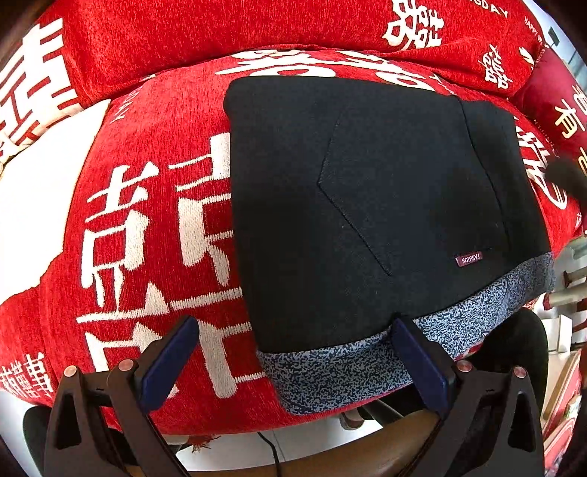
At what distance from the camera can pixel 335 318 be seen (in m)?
0.10

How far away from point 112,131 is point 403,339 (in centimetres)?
36.4

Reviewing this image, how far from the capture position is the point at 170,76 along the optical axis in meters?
0.27

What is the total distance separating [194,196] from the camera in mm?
157

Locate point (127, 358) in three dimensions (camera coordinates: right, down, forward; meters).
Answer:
(-0.118, 0.083, 0.115)

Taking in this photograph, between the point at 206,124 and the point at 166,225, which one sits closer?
the point at 166,225

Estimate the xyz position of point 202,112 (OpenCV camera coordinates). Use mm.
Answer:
(-95, -134, 205)

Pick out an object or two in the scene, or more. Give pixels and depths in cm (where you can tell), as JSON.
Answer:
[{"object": "red sofa cover", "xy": [150, 226], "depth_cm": 14.7}, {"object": "folded black pants", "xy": [366, 204]}]

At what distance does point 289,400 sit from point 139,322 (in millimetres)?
111

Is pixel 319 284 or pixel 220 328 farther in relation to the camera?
pixel 220 328

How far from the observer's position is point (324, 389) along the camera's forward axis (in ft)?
0.30

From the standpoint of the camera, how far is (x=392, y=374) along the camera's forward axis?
0.10m

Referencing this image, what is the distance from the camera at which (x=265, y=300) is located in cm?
10.5

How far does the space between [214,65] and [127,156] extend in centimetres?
23.2

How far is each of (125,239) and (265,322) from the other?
0.418 ft

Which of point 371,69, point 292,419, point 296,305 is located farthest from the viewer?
point 371,69

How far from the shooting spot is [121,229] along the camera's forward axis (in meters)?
0.14

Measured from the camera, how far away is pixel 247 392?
4.75 inches
